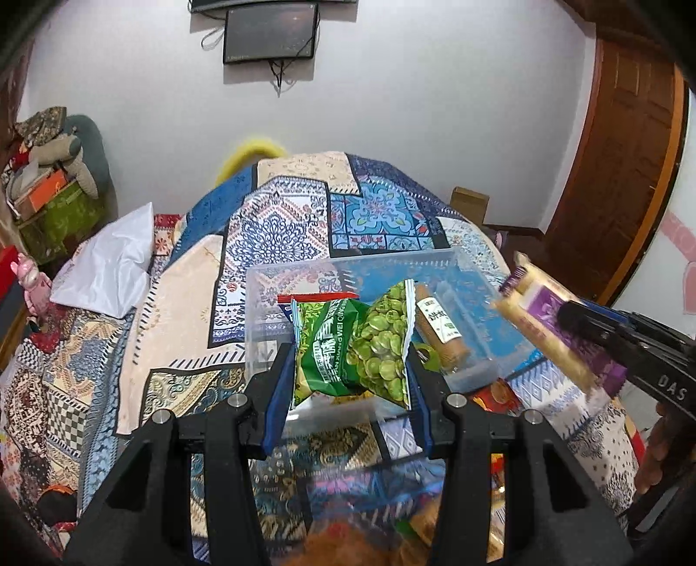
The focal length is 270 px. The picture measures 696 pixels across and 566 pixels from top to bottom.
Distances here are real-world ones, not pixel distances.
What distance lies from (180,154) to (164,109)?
0.266m

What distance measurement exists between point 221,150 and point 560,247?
92.18 inches

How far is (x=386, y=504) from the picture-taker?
159 mm

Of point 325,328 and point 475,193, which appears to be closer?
point 325,328

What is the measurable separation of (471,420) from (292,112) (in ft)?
4.300

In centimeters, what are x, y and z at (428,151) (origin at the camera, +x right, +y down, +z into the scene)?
(43.1, -70.2, 129.0)

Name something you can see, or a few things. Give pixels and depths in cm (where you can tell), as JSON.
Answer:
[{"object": "patchwork bed", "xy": [173, 313], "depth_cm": 29.3}, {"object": "clear plastic bin", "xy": [270, 305]}, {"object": "green pea snack bag", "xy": [353, 348], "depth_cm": 10.6}, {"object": "brown cylindrical pack", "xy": [439, 331], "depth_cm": 26.4}]

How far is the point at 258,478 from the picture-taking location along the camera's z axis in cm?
17.1

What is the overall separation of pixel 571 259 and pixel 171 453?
7.299 ft

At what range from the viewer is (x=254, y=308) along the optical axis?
23.0 cm

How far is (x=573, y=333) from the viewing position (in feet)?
0.402

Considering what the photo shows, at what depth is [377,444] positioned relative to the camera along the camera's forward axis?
203 mm

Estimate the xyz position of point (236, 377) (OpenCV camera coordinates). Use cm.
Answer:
(-11.3, 9.7, 24.0)

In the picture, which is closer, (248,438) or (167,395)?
(248,438)

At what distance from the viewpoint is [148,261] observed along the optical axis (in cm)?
59.2

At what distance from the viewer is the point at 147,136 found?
90.3cm

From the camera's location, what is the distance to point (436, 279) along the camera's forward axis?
35.6cm

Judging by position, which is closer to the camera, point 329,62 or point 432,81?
point 329,62
